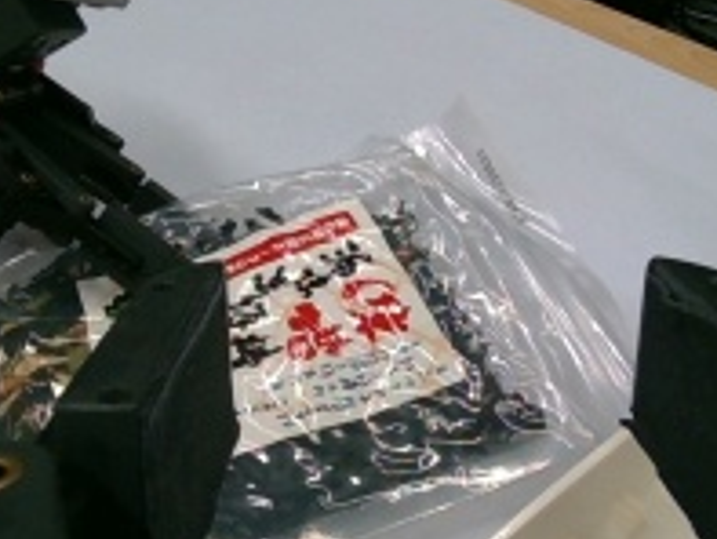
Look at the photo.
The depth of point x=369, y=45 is 486 millimetres.
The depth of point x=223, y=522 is 242 millimetres.
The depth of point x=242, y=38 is 494 millimetres.
